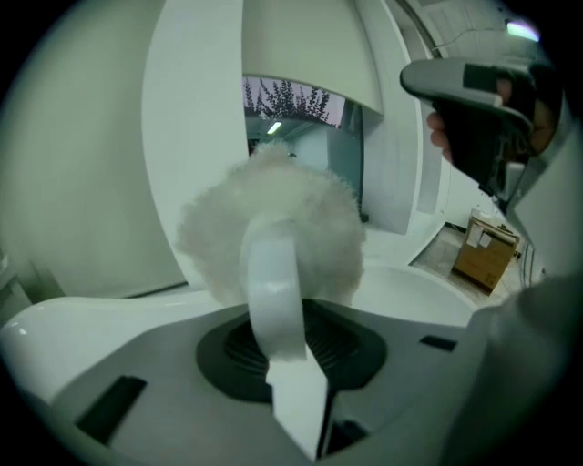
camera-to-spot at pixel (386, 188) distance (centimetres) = 68.9
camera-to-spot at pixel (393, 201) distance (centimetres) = 67.4
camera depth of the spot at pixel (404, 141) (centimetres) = 50.9
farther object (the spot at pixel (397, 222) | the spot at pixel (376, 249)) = spot at pixel (397, 222)
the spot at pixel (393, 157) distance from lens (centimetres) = 59.5
